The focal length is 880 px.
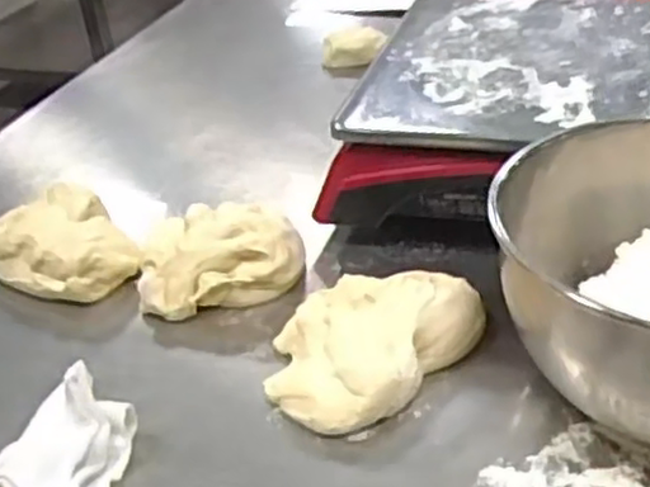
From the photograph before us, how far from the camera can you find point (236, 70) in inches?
43.68

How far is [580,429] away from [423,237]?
23.9cm

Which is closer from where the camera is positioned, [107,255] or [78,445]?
[78,445]

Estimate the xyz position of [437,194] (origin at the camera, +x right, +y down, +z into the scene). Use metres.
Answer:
(0.082, -0.036, 0.642)

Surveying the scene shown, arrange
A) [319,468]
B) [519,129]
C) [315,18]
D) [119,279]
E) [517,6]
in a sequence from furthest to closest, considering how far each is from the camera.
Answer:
[315,18] > [517,6] > [119,279] > [519,129] > [319,468]

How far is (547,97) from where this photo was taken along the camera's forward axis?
0.639 meters

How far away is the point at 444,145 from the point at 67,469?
1.053 ft

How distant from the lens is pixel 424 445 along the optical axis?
51.3 cm

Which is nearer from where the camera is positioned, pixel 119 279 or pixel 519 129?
pixel 519 129

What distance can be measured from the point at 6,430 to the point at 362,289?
0.782 feet

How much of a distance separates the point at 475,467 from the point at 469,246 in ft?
0.721

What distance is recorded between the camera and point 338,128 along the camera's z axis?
0.639m

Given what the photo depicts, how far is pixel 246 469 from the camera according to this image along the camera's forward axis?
1.683 ft

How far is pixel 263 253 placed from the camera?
62.2 cm

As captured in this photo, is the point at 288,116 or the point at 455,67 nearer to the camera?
the point at 455,67

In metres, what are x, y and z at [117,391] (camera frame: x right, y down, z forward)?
(-0.132, 0.094, 0.567)

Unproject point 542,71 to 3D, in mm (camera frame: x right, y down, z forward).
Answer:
(169, -133, 680)

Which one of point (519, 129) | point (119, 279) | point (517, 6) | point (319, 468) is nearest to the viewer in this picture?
point (319, 468)

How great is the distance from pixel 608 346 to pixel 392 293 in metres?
0.166

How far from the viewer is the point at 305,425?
52.4cm

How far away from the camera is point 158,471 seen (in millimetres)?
518

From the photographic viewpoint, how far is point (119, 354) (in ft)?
1.982

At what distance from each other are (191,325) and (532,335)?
24.8 centimetres
